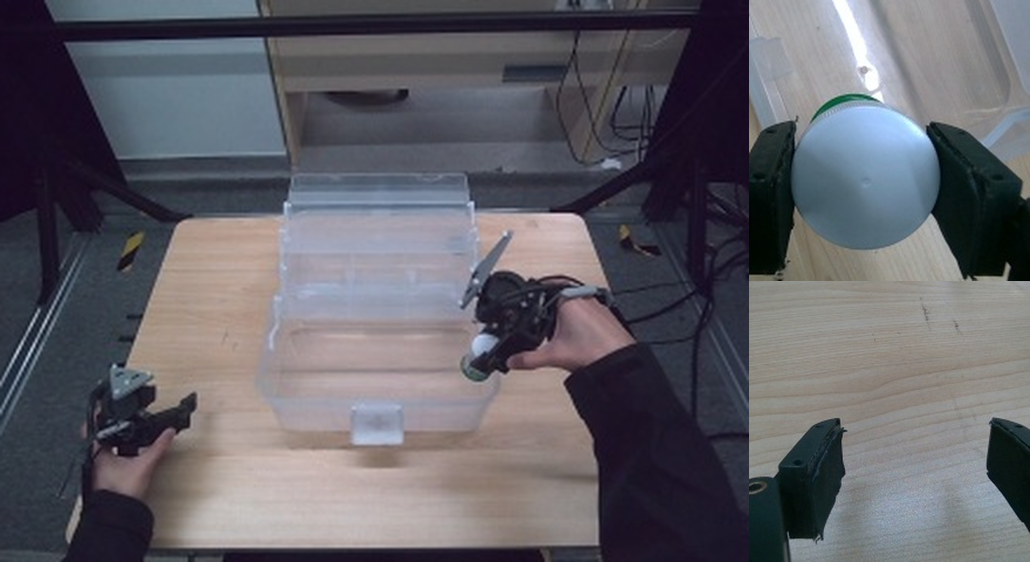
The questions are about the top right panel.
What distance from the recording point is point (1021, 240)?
2.94 inches

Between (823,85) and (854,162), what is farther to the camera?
(823,85)

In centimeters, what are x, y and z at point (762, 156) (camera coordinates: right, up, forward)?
(-3.1, -0.4, 7.9)

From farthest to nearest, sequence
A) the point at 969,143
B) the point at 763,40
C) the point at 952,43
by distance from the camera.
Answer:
the point at 952,43, the point at 763,40, the point at 969,143

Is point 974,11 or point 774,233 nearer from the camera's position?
point 774,233

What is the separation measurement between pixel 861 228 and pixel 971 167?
3.2 centimetres

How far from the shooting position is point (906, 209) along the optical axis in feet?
0.297

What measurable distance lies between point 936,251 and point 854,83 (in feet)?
0.487

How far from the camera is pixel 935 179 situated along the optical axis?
0.093 meters

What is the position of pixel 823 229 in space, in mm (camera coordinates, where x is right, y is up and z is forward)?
(-17, -24, 89)

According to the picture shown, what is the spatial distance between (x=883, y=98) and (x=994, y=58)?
0.318ft

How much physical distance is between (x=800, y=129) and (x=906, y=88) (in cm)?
9.1

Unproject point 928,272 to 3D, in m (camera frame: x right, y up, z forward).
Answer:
(0.030, -0.105, 0.284)

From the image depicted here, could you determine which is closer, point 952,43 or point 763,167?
point 763,167

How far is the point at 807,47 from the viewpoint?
26.0 cm

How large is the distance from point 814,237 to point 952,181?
0.666 ft

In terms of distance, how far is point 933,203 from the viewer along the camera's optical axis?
0.308 feet

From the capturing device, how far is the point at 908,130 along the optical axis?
0.089 m

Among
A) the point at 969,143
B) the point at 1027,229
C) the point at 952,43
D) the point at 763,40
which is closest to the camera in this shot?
the point at 1027,229

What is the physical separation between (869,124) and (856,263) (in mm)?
212

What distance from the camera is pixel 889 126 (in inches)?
3.43

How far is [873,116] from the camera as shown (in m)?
0.086

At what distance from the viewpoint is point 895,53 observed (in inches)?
10.80
